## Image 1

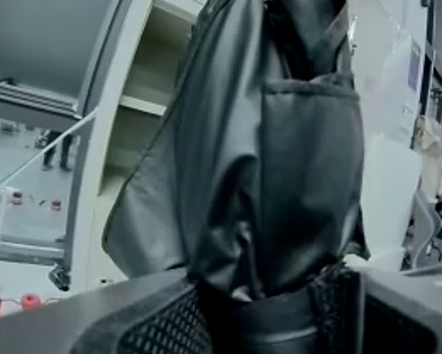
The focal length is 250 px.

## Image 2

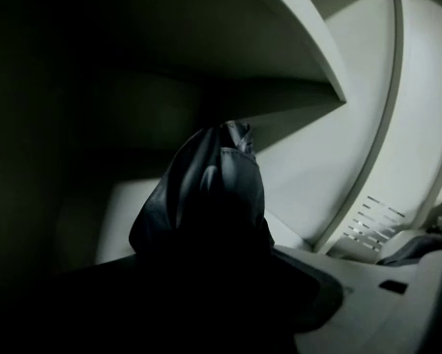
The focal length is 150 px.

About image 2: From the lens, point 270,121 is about 221 mm away.
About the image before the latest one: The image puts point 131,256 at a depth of 100 mm.
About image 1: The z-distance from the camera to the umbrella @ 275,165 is 68 mm.
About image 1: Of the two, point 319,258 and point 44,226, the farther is point 44,226.
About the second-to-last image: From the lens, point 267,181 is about 70 mm away.
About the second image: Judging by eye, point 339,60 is 82 mm from the camera.
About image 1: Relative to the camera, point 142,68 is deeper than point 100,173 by 358 mm.
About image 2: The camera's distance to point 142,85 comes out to 280 mm.
